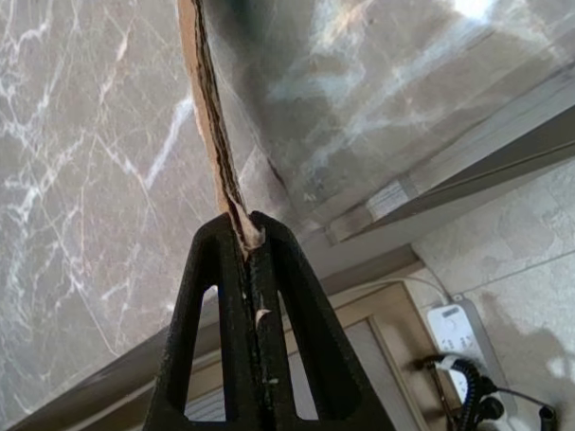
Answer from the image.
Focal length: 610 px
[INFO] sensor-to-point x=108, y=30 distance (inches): 7
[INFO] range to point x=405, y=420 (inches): 47
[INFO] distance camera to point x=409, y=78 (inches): 4
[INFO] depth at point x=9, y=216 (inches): 12
